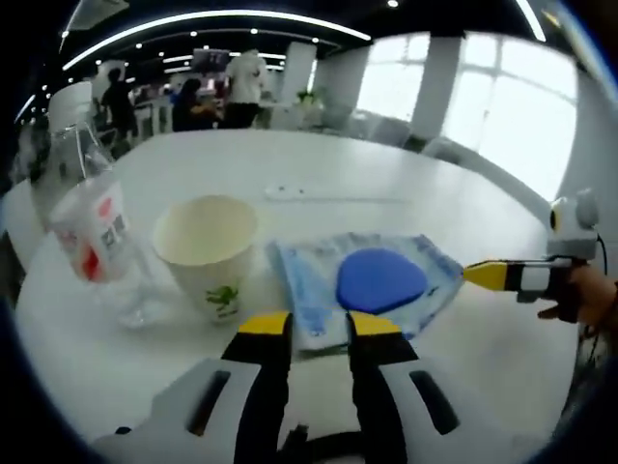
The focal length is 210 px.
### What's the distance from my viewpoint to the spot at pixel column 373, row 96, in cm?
Around 330.1 cm

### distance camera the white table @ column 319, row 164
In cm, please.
Around 48.4 cm

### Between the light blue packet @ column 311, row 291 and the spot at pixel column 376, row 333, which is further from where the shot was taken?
The light blue packet @ column 311, row 291

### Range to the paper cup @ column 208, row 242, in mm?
Around 107 mm

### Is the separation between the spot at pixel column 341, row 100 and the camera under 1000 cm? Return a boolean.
True

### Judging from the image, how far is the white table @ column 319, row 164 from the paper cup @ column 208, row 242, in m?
Around 0.415 m

